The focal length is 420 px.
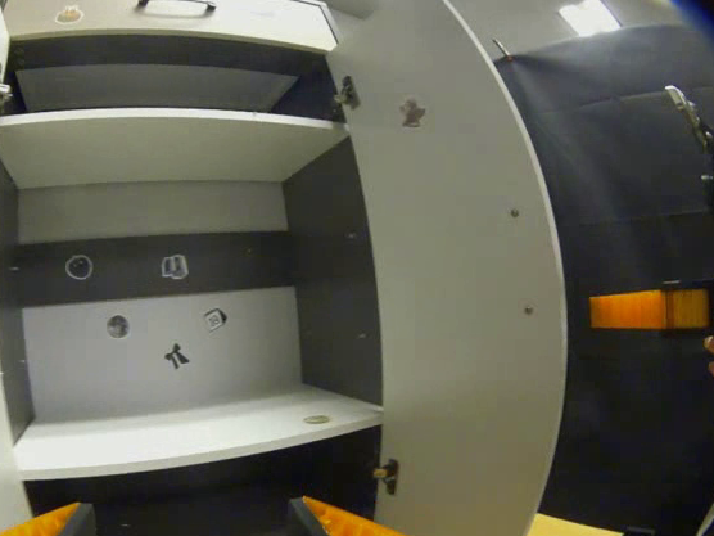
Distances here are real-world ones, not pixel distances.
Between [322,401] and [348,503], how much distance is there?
207 millimetres

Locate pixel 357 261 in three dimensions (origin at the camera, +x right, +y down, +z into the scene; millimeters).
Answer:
(1, -11, 612)

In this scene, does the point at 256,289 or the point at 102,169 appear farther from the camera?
the point at 256,289

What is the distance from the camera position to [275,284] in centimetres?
76.2

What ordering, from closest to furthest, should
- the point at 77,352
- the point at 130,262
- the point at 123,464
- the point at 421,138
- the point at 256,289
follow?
the point at 123,464, the point at 421,138, the point at 77,352, the point at 130,262, the point at 256,289

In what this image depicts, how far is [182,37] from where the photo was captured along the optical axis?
1.556 feet

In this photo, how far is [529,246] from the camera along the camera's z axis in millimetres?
369

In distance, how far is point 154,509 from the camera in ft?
1.69

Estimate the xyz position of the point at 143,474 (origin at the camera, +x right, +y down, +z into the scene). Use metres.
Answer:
(-0.342, 0.413, 0.556)

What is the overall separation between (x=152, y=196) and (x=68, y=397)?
0.43 metres

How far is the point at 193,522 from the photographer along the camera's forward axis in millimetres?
494

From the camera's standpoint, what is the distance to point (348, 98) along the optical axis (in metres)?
0.57

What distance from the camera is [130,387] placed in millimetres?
582

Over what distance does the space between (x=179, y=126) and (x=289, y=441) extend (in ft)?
1.56

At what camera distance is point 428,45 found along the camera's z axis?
42.8cm

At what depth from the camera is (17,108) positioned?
1.442ft

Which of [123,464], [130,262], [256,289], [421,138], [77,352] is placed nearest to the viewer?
[123,464]

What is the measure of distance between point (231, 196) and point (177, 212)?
0.363ft

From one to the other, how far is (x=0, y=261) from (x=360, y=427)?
543 mm

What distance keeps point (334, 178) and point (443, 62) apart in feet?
0.97

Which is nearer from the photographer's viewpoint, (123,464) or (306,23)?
(123,464)

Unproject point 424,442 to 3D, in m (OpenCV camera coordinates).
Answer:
(0.101, 0.234, 0.471)
